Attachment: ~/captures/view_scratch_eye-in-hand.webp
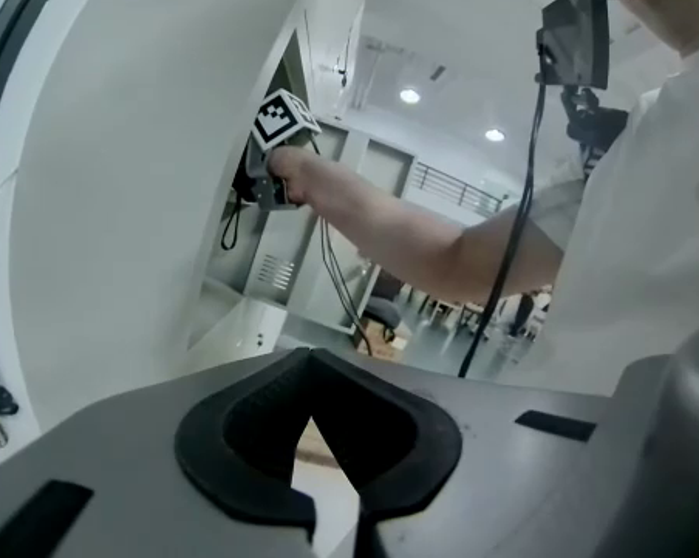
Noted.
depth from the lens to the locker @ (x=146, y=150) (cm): 14.3
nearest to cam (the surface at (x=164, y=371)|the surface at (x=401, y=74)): surface at (x=164, y=371)
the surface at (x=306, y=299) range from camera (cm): 49.9
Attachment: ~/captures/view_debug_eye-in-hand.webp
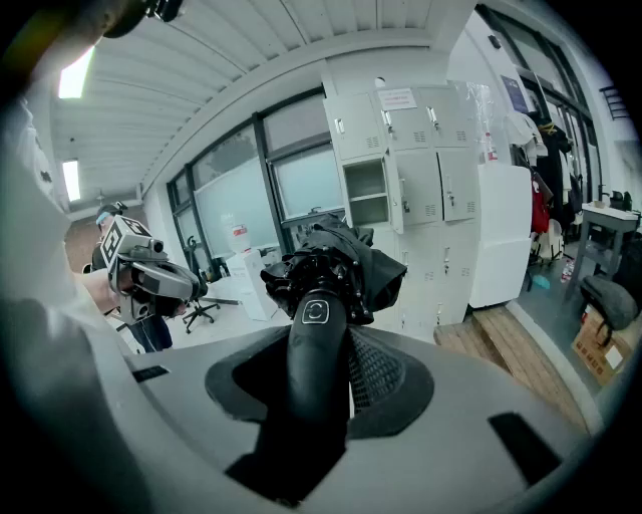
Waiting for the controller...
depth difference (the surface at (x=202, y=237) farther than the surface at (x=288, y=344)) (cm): 229.7
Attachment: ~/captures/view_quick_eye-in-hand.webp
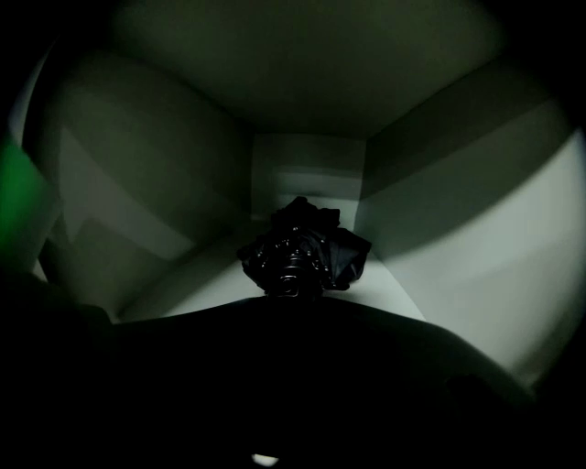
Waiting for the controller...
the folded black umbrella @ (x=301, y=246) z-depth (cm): 12.3
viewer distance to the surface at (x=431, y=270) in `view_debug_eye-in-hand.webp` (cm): 89.7
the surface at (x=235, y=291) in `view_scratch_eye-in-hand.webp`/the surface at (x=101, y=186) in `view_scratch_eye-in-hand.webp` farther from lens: surface at (x=235, y=291) in `view_scratch_eye-in-hand.webp`
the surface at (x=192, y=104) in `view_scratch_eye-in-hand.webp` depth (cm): 14.2
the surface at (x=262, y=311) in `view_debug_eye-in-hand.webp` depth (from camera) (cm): 166.9
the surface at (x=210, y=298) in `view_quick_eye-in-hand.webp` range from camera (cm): 11.7
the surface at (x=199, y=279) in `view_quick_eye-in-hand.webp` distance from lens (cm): 13.9
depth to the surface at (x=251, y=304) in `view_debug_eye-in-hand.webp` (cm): 168.4
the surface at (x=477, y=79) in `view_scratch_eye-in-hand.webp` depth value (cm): 340.0
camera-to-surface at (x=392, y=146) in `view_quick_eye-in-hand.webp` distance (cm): 18.3
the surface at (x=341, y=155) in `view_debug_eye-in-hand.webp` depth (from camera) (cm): 83.4
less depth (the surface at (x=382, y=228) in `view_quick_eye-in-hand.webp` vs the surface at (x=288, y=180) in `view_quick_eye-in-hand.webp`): surface at (x=382, y=228) in `view_quick_eye-in-hand.webp`
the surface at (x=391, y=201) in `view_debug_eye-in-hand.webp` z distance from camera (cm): 76.5
